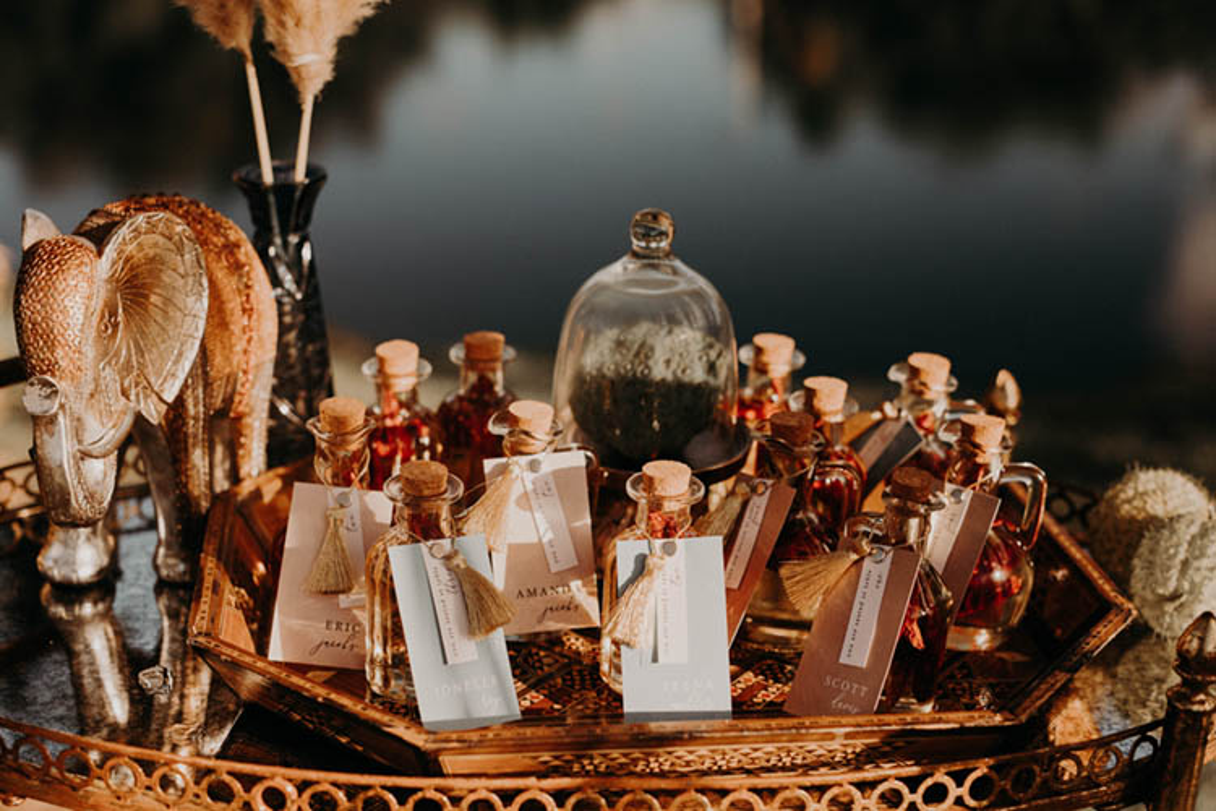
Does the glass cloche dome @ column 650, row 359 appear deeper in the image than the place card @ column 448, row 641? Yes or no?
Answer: yes
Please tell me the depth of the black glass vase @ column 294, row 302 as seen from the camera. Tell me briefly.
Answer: 1.068 meters, roughly.
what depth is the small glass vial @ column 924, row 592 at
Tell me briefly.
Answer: Somewhere near 0.856 meters.
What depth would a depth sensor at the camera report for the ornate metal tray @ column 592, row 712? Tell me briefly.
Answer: Maybe 0.881 meters.
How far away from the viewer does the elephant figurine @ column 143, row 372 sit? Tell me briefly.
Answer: Somewhere near 0.901 meters.
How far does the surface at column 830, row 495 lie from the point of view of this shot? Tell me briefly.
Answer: About 0.953 meters.
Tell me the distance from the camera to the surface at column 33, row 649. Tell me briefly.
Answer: 0.956 meters.
